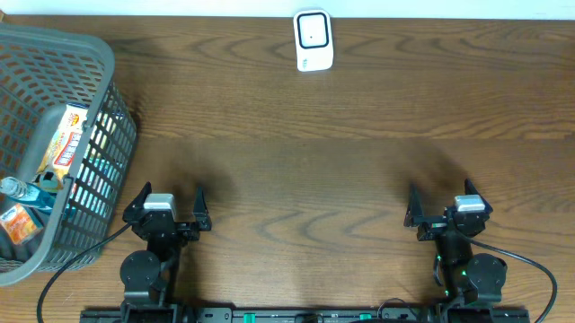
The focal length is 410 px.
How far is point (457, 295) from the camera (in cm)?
66.0
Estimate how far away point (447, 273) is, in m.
0.679
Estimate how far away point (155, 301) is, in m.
0.607
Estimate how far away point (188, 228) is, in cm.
68.4
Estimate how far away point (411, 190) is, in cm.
76.1
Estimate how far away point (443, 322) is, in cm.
64.4
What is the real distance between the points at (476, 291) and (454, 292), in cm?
7.7
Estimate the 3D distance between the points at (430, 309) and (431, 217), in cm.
16.2
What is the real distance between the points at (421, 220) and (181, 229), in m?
0.406
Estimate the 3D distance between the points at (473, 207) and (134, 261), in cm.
59.0
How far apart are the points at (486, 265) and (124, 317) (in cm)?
55.2
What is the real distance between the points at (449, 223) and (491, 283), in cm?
12.7
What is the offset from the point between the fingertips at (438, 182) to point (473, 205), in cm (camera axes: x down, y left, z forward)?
4.1, -6.2, -0.7
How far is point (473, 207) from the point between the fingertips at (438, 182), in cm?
7.7
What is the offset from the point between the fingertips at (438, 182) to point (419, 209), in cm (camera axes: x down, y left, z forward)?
4.4, 5.3, -5.1
